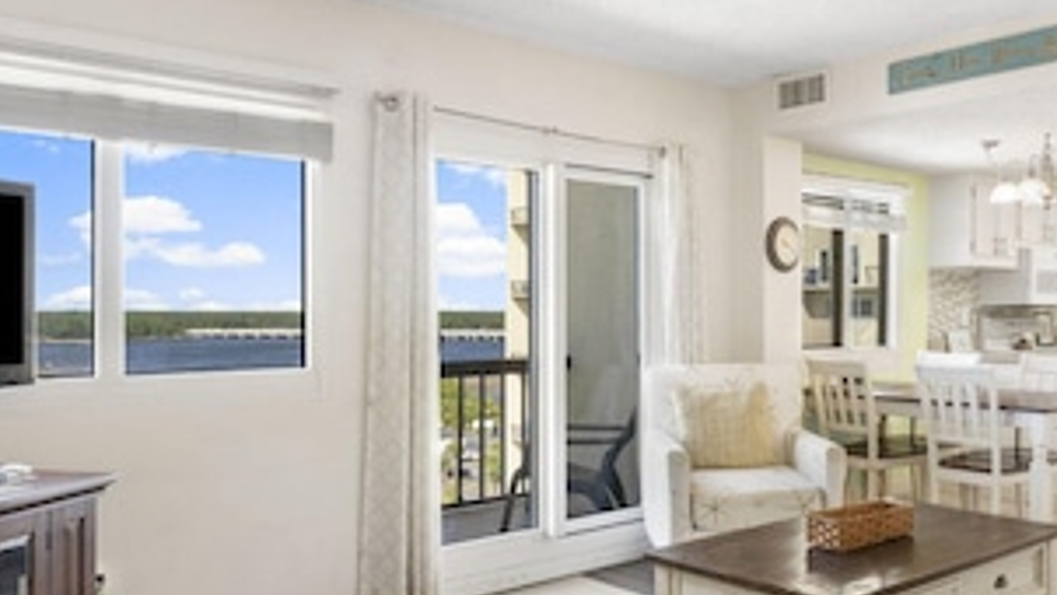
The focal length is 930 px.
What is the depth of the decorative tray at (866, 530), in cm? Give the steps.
Opposite edges: (805, 537), (914, 515)
True span ≈ 34.1 cm
Span in pixels = √((914 - 805)² + (537 - 515)²) = 111 px
Distance from the camera = focal length × true span / span in pixels = 930 × 34.1 / 111 = 285.7 cm
